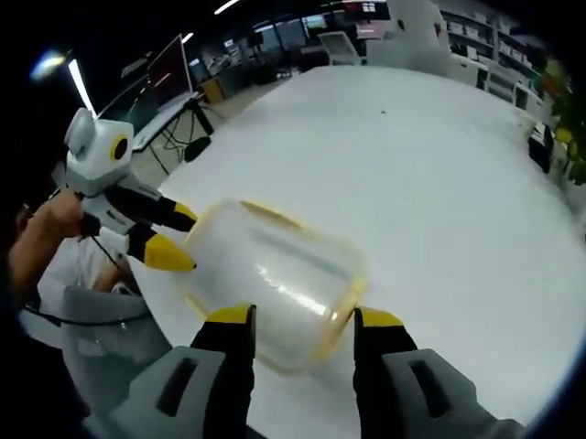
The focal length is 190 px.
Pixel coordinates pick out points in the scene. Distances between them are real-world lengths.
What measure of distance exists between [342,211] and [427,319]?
0.163 metres

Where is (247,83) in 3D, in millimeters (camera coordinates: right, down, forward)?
(-1306, -3408, 3734)

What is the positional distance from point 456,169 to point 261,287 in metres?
0.327

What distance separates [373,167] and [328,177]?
0.071m

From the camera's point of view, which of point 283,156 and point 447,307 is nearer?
point 447,307

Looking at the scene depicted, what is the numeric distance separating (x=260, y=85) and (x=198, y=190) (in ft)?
14.807

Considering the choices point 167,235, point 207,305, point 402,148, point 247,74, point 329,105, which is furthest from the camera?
point 247,74

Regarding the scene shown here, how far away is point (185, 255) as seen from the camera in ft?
0.478

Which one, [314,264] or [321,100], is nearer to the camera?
[314,264]

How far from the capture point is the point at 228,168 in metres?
0.374

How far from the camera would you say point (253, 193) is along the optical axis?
0.304 meters

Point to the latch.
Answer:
(270,213)

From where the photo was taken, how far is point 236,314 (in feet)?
0.296

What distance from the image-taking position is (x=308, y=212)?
0.832 ft

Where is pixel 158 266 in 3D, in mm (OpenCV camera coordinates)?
(-118, 37, 127)

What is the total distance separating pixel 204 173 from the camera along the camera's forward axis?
398mm

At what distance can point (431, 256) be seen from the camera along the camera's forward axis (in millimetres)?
177

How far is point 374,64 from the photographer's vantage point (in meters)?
0.677

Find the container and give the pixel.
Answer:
(279,279)
